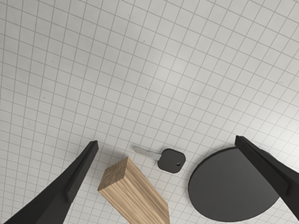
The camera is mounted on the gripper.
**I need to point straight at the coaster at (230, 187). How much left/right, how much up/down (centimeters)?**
right: 7.4 cm / down: 7.9 cm

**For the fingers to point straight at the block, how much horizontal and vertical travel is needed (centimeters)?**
left: 2.5 cm / down: 6.2 cm

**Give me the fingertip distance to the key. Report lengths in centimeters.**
about 6.1 cm

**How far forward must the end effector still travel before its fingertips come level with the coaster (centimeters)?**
about 3.9 cm

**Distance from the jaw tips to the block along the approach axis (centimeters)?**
about 1.5 cm

